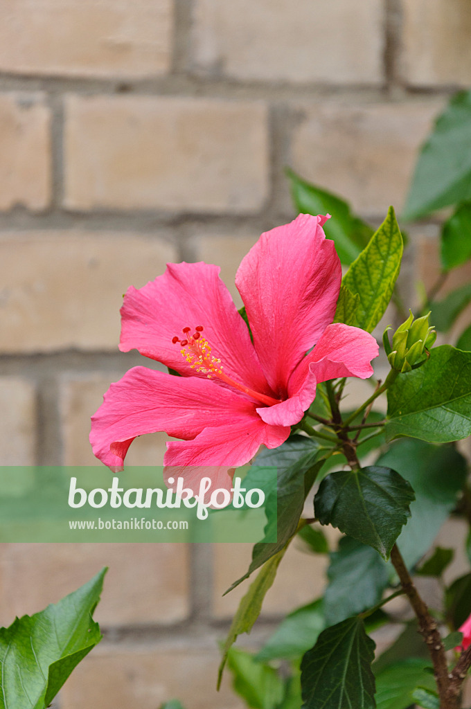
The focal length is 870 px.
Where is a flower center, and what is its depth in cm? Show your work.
Position in the image: (211, 363)
Endpoints: (176, 336), (271, 406)
Size in the image = √((271 - 176)² + (406 - 336)²) = 118 px
True size ≈ 5.0 cm
Depth = focal length × true size / size in the image = 870 × 5.0 / 118 = 36.9 cm
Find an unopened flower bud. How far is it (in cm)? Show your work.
Position in the image: (410, 344)
Endpoints: (392, 368), (429, 313)
Size in the image = √((429 - 392)² + (368 - 313)²) = 66 px
True size ≈ 2.8 cm
Depth = focal length × true size / size in the image = 870 × 2.8 / 66 = 36.9 cm
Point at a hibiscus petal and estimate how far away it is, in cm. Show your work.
Position in the image: (289, 293)
Endpoints: (276, 394), (302, 214)
Size in the image = √((302 - 276)² + (394 - 214)²) = 182 px
True size ≈ 7.6 cm
Depth = focal length × true size / size in the image = 870 × 7.6 / 182 = 36.3 cm
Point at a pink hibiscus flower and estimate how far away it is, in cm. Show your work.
Position in the image: (226, 354)
Endpoints: (98, 456), (339, 269)
Size in the image = √((339 - 98)² + (456 - 269)²) = 305 px
True size ≈ 12.7 cm
Depth = focal length × true size / size in the image = 870 × 12.7 / 305 = 36.2 cm
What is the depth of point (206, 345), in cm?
36.8
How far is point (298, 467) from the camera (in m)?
0.389
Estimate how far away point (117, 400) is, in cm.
35.3
